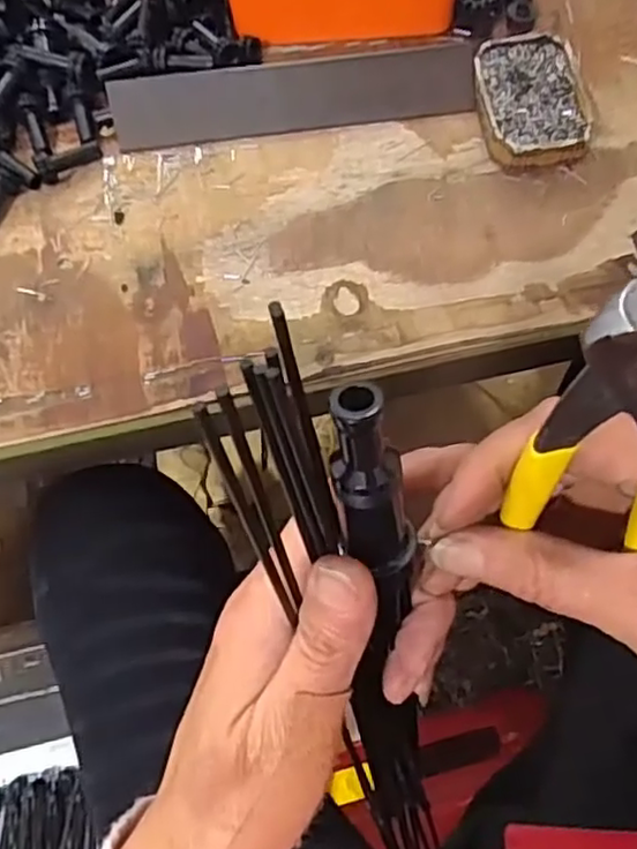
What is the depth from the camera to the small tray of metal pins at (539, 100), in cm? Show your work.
Opposite edges: (532, 32), (532, 167)
Actual span across the view ≈ 8.1 cm
Span in pixels = 167 - 32 = 135 px
Focal length ≈ 740 px
Depth = focal length * actual span / span in pixels = 740 * 8.1 / 135 = 44.4 cm
